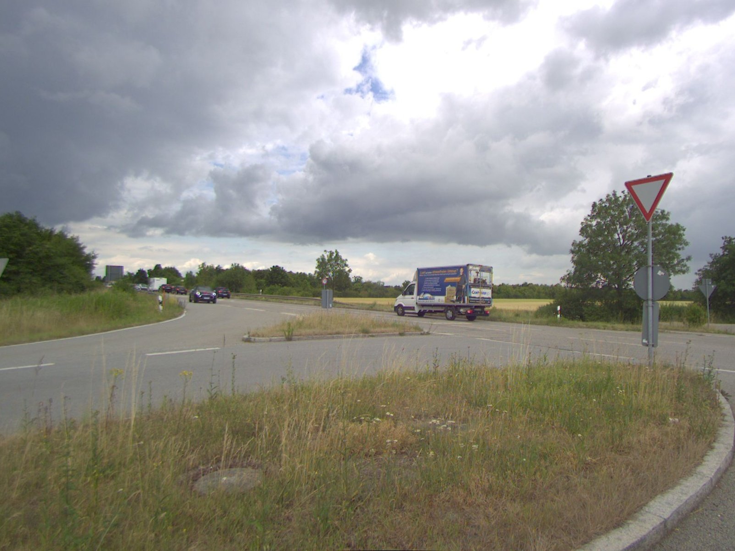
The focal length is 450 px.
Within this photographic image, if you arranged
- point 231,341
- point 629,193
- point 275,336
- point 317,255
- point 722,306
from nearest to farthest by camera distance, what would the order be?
point 629,193, point 231,341, point 275,336, point 722,306, point 317,255

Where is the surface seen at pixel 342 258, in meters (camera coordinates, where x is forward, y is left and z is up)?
(56.64, 3.03, 2.06)

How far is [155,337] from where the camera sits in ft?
40.5

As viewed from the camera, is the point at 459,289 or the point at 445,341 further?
the point at 459,289

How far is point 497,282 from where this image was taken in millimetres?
25377

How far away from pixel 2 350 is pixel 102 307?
1000 cm

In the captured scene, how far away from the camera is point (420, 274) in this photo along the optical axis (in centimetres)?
2818

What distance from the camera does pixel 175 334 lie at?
1326cm

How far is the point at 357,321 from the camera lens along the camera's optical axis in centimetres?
1447

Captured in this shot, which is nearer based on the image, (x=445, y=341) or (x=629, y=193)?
(x=629, y=193)

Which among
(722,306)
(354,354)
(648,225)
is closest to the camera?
(354,354)

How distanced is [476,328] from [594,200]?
20428 millimetres

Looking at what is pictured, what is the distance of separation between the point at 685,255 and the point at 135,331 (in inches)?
1194

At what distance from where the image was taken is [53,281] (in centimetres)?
3249

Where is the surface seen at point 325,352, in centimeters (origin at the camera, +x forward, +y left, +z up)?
(969, 87, -159)

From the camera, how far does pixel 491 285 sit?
986 inches

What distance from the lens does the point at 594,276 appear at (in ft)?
104

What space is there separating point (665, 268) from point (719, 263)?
15.9m

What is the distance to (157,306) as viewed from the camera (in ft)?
72.5

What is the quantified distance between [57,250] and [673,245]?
146ft

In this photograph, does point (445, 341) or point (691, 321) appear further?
point (691, 321)

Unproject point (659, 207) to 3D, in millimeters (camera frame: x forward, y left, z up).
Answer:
(27880, -18671, 4188)

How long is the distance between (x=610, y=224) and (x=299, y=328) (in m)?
25.2
